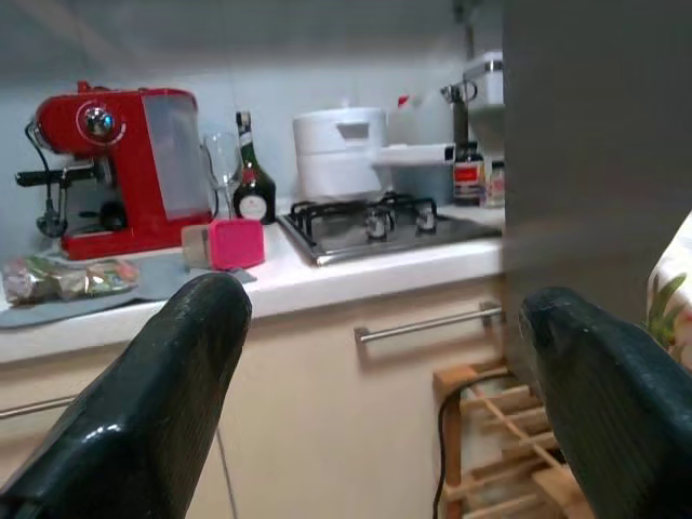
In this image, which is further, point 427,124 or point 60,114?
point 427,124

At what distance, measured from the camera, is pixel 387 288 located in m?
0.547

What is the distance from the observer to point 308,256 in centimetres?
61.4

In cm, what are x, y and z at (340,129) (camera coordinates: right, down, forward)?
(-1.4, -24.7, 82.1)

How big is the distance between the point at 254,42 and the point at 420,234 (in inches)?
25.38

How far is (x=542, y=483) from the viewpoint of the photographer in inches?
15.58

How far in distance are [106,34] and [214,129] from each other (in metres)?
0.275

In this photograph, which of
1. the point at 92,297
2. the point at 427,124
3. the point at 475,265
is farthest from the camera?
the point at 427,124

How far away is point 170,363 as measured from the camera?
65 mm

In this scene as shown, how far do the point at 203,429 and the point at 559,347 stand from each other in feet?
0.222

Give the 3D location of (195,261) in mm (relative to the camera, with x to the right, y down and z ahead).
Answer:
(-201, 0, 581)

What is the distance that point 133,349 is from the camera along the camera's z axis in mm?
68

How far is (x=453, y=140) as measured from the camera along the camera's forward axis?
958 mm

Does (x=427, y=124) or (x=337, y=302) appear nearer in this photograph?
(x=337, y=302)

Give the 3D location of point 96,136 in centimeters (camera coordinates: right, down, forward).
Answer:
(-42.2, -21.0, 73.7)

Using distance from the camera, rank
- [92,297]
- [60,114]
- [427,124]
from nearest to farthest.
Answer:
[92,297] → [60,114] → [427,124]

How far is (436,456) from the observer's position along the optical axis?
0.657m

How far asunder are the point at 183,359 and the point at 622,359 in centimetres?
6.7

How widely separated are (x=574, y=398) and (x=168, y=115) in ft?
2.717

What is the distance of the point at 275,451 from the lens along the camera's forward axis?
0.578 m

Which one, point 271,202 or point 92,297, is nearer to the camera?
point 92,297

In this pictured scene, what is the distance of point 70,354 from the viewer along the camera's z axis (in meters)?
0.475
